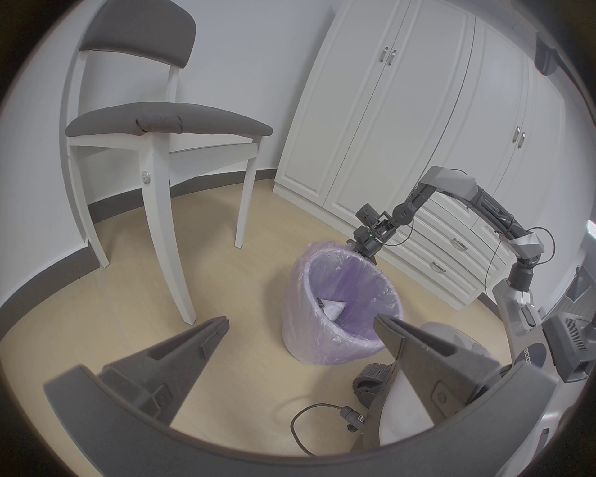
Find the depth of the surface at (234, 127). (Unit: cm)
19.9 cm
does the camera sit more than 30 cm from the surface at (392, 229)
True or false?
true
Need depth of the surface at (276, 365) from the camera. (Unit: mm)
331 mm
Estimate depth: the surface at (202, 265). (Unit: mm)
485 mm
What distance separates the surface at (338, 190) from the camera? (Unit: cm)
90.2 cm
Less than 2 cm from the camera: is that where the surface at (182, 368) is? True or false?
false
